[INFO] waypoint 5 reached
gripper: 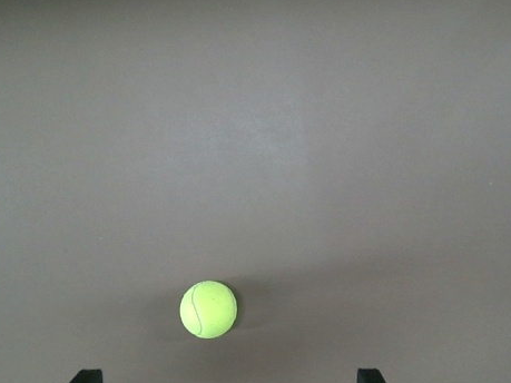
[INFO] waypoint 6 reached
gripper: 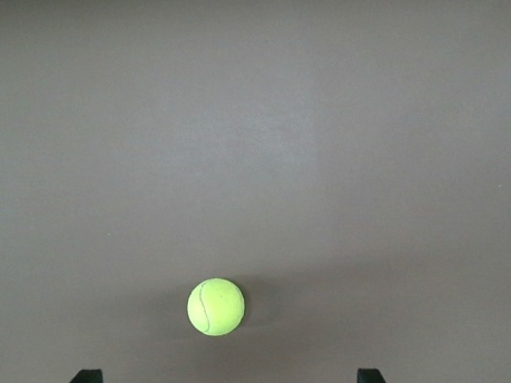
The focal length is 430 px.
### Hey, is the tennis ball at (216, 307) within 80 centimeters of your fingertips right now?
Yep

